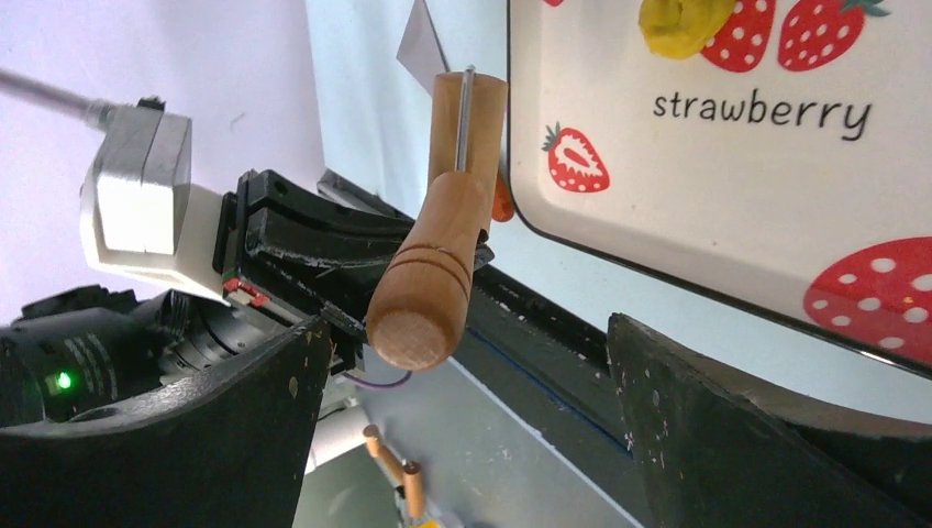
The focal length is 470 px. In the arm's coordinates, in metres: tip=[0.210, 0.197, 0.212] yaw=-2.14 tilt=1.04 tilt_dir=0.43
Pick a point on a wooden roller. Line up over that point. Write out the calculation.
Wooden roller: pixel (415, 318)
Going straight down, the gripper lands at: (771, 215)
Gap right in the picture ~ -0.007 m
Gap up in the picture ~ 0.003 m
Picture right, in the arm's axes = (cos(yaw), sin(yaw)) = (cos(-2.14), sin(-2.14)) = (-0.539, -0.842)
Picture up, in the arm's axes = (-sin(yaw), cos(yaw)) = (0.842, -0.539)
Move = gap right * picture right + gap up * picture up = -0.007 * (-0.539, -0.842) + 0.003 * (0.842, -0.539) = (0.006, 0.004) m
New position = tip + move = (0.210, 0.197) + (0.006, 0.004) = (0.216, 0.201) m
Distance to move = sqrt(0.006**2 + 0.004**2) = 0.007 m
Lined up before the move (within 0.02 m)? 0.007 < 0.02, so yes
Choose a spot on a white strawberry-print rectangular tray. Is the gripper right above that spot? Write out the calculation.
White strawberry-print rectangular tray: pixel (729, 167)
Going straight down, the gripper lands at: (771, 215)
Gap right in the picture ~ -0.027 m
Gap up in the picture ~ 0.022 m
Picture right, in the arm's axes = (cos(yaw), sin(yaw)) = (cos(-2.14), sin(-2.14)) = (-0.539, -0.842)
Picture up, in the arm's axes = (-sin(yaw), cos(yaw)) = (0.842, -0.539)
Move = gap right * picture right + gap up * picture up = -0.027 * (-0.539, -0.842) + 0.022 * (0.842, -0.539) = (0.033, 0.011) m
New position = tip + move = (0.210, 0.197) + (0.033, 0.011) = (0.243, 0.208) m
Distance to move = sqrt(0.033**2 + 0.011**2) = 0.035 m
Lined up (within 0.02 m)? 0.035 >= 0.02, so no
